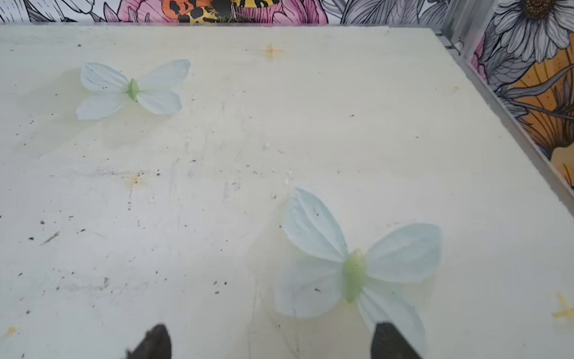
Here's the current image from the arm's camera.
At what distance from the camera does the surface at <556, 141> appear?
about 34.4 centimeters

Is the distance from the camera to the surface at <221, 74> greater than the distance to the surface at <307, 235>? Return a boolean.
true

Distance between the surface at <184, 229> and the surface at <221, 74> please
about 15.8 centimeters

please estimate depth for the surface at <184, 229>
about 21.4 centimeters

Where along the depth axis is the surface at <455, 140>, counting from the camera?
about 28.1 centimeters

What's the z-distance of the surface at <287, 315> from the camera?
about 19.0 centimeters

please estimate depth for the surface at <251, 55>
about 33.2 centimeters

